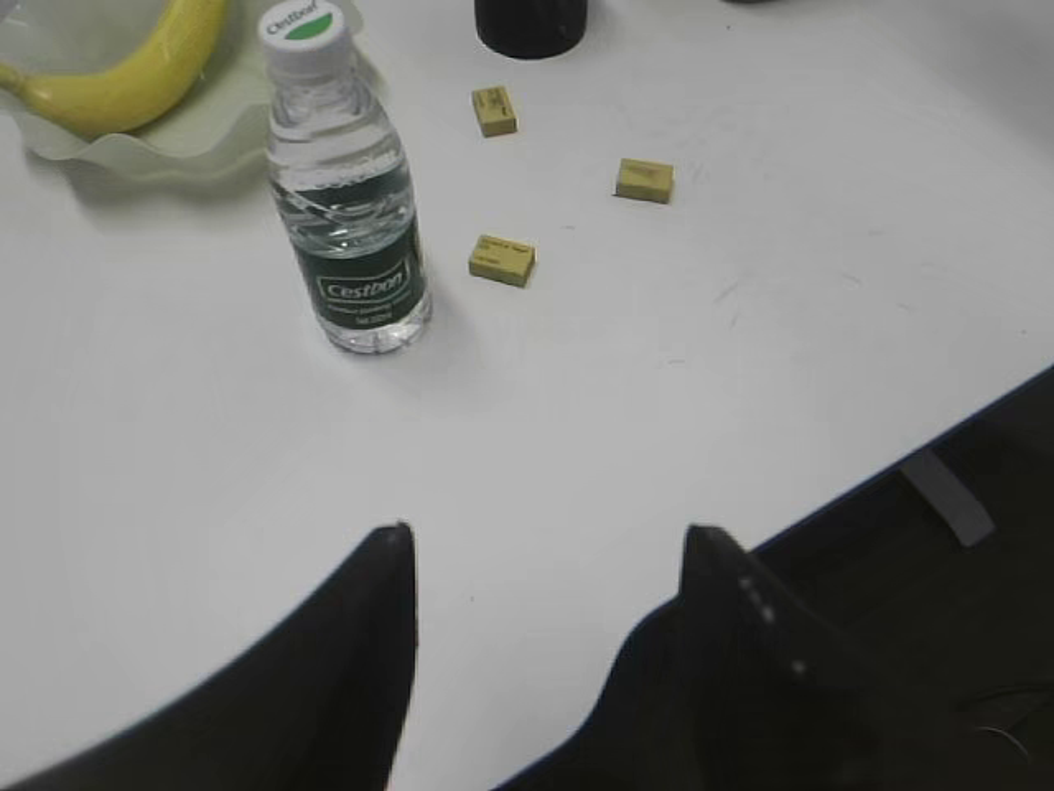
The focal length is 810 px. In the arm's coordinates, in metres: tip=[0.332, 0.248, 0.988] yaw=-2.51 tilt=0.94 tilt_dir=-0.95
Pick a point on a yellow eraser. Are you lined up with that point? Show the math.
Yellow eraser: pixel (499, 259)
Going straight down, the gripper lands at: (523, 782)
Gap right in the image ~ -0.016 m
Gap up in the image ~ 0.249 m
Image right, in the arm's axes = (cos(yaw), sin(yaw)) = (cos(-2.51), sin(-2.51)) = (-0.807, -0.590)
Image up, in the arm's axes = (-sin(yaw), cos(yaw)) = (0.590, -0.807)
Move = gap right * image right + gap up * image up = -0.016 * (-0.807, -0.590) + 0.249 * (0.590, -0.807) = (0.160, -0.192) m
New position = tip + move = (0.332, 0.248) + (0.160, -0.192) = (0.492, 0.056) m
Distance to move = sqrt(0.160**2 + (-0.192)**2) = 0.250 m
Lined up (within 0.02 m)? 0.250 >= 0.02, so no
